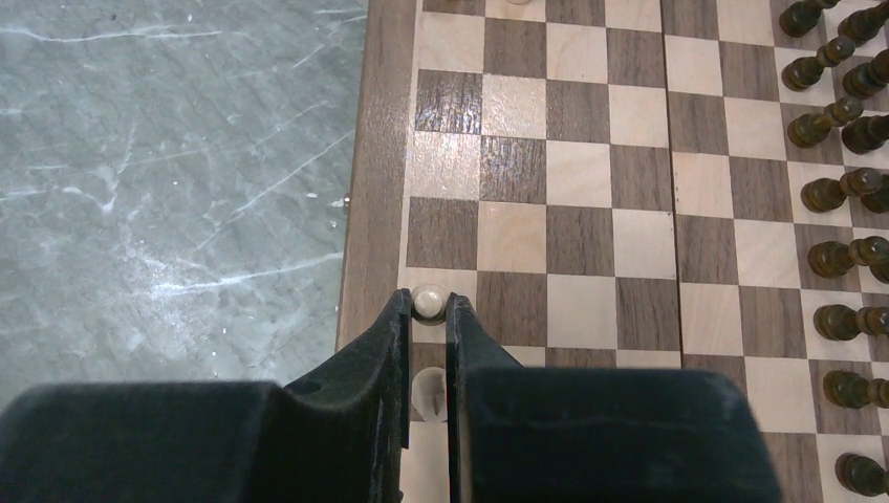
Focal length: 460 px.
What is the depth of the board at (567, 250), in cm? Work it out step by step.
Physical span ≈ 20.7 cm
Opposite edges: (346, 250), (806, 250)
Apparent span = 806 - 346 = 460 px
Distance = focal length * physical span / apparent span = 460 * 20.7 / 460 = 20.7 cm
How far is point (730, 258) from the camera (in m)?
0.201
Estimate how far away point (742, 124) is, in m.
0.216
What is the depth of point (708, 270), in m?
0.199
